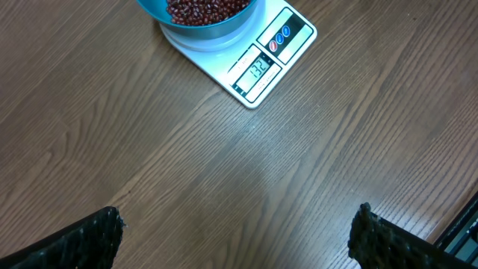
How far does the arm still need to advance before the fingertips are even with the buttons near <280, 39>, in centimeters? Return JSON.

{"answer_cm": 29.9}

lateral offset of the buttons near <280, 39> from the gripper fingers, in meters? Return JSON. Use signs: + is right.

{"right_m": 0.057}

